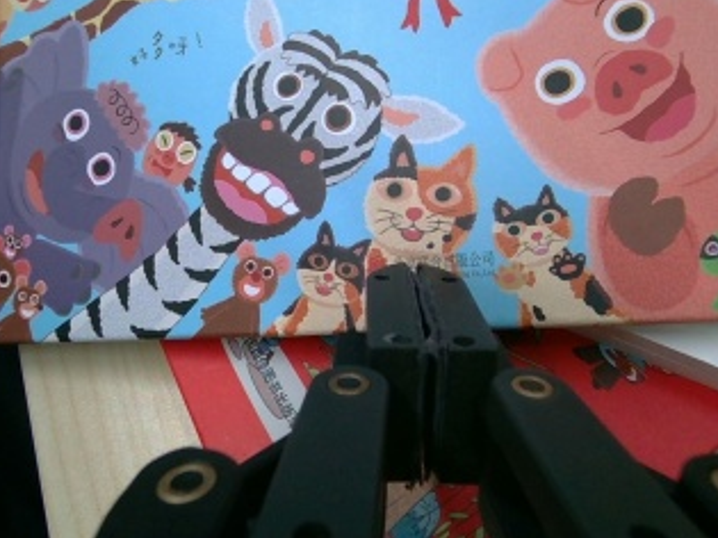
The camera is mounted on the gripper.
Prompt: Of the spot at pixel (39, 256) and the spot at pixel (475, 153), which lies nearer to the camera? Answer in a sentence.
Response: When the spot at pixel (39, 256) and the spot at pixel (475, 153) are compared by distance to the camera, the closer is the spot at pixel (475, 153).

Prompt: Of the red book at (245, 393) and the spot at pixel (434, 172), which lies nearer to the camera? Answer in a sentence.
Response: When the red book at (245, 393) and the spot at pixel (434, 172) are compared by distance to the camera, the closer is the spot at pixel (434, 172).

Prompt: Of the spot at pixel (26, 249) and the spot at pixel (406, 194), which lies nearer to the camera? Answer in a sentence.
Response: When the spot at pixel (26, 249) and the spot at pixel (406, 194) are compared by distance to the camera, the closer is the spot at pixel (406, 194).

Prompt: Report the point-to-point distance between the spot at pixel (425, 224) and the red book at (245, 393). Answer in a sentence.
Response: The estimated distance from the red book at (245, 393) to the spot at pixel (425, 224) is 6.1 centimeters.

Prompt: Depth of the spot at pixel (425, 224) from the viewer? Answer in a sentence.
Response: The distance between the camera and the spot at pixel (425, 224) comes out to 10.2 centimeters.

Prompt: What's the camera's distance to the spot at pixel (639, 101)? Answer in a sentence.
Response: The spot at pixel (639, 101) has a depth from the camera of 9.6 centimeters.

